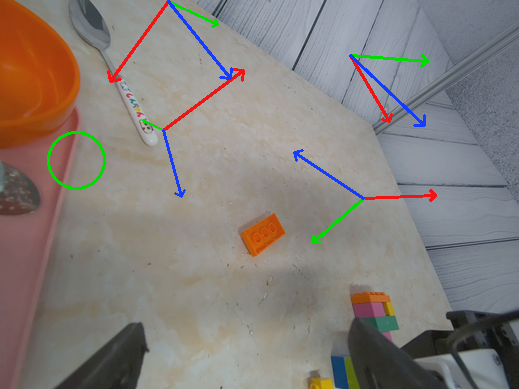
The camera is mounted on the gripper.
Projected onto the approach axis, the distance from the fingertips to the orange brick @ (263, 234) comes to 17 centimeters.
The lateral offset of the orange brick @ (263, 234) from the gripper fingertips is 3 centimeters right.
